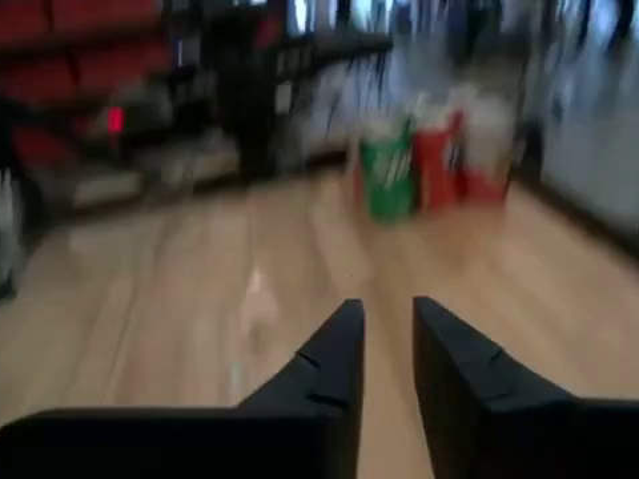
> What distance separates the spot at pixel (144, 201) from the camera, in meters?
0.759 m
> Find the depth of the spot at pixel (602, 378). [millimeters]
329 mm
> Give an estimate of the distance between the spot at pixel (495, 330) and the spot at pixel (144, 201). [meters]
0.613 m
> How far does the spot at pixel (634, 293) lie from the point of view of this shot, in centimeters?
39.5 cm
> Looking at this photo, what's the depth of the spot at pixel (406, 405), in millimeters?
340 mm
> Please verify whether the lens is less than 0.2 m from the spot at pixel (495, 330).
no
